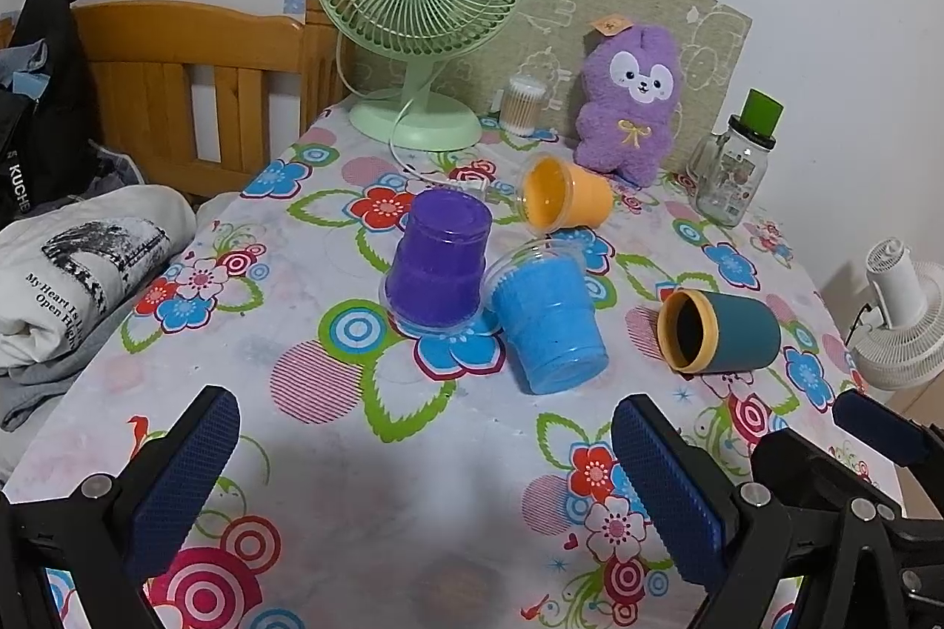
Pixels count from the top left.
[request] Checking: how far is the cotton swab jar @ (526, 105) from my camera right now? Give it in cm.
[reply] 59.1 cm
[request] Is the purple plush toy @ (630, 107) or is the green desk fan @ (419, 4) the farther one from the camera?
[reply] the purple plush toy
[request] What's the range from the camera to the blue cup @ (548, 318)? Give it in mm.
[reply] 268 mm
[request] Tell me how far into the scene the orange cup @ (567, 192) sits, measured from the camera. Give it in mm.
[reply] 396 mm
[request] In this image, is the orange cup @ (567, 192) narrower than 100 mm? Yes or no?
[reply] yes
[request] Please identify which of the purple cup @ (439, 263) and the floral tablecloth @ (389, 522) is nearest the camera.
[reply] the floral tablecloth
